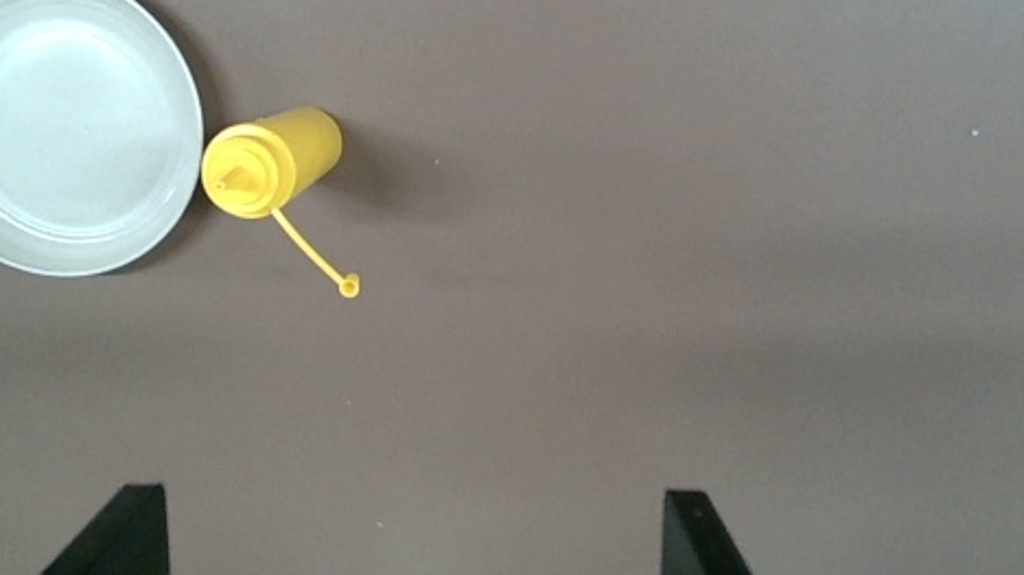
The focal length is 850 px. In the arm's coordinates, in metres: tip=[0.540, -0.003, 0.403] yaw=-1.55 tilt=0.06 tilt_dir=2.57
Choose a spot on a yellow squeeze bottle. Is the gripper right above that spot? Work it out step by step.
Yellow squeeze bottle: pixel (261, 162)
Where the gripper would land: (477, 189)
Offset right in the image ≈ -0.100 m
Offset up in the image ≈ 0.037 m
Image right, in the arm's axes = (cos(yaw), sin(yaw)) = (cos(-1.55), sin(-1.55)) = (0.021, -1.000)
Image up, in the arm's axes = (-sin(yaw), cos(yaw)) = (1.000, 0.021)
Move = offset right × image right + offset up × image up = -0.100 × (0.021, -1.000) + 0.037 × (1.000, 0.021) = (0.035, 0.101) m
Target = tip + move = (0.540, -0.003) + (0.035, 0.101) = (0.575, 0.098) m
Length of the move = √(0.035² + 0.101²) = 0.107 m
Lined up (within 0.02 m)? 0.107 ≥ 0.02, so no
